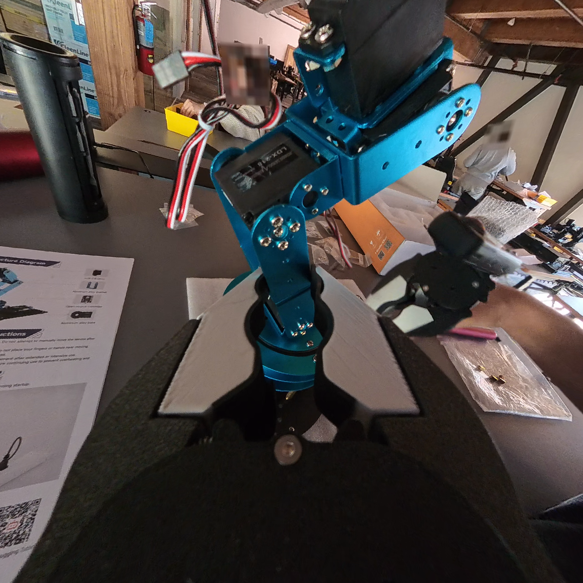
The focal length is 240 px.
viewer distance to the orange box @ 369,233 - 52.6 centimetres
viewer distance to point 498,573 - 3.7 centimetres
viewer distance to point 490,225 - 57.6 centimetres
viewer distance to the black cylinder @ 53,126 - 26.0 centimetres
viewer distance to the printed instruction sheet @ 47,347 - 21.9 centimetres
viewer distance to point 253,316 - 9.7 centimetres
